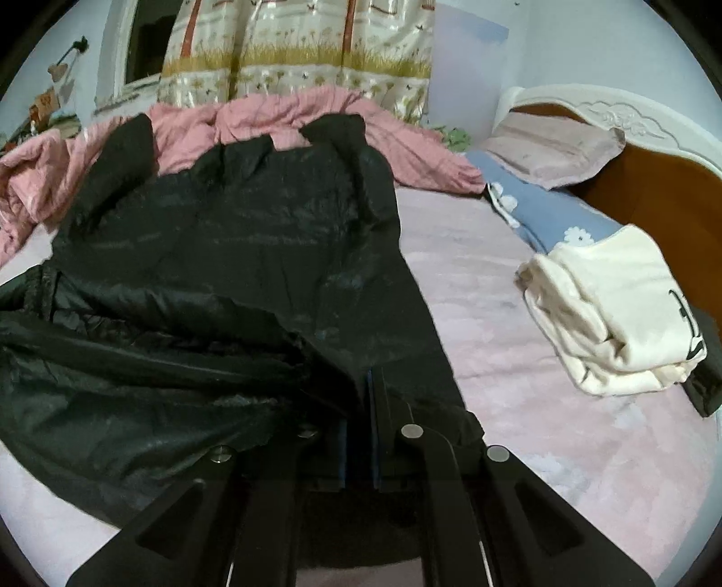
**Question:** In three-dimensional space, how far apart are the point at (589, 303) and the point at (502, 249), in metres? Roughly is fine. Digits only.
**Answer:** 0.21

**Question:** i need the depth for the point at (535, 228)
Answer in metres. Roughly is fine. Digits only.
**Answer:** 0.45

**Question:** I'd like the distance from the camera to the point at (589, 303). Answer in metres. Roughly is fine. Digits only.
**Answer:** 0.21

